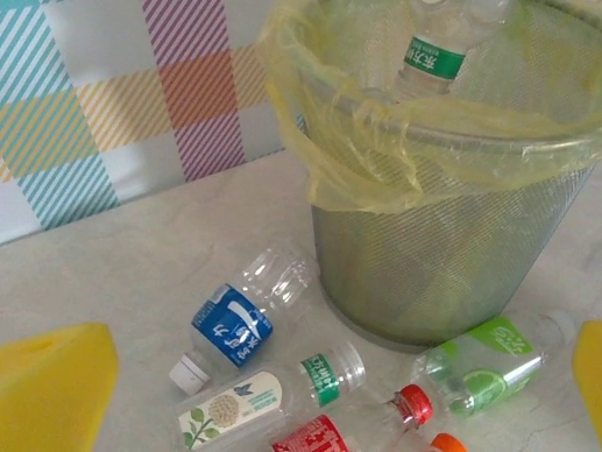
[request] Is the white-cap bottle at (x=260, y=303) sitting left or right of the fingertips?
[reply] left
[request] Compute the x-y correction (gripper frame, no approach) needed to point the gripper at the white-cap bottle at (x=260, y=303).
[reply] left: 7.3 centimeters / down: 21.5 centimeters
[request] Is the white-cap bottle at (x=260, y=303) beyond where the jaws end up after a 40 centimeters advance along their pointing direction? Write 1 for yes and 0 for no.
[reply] 0
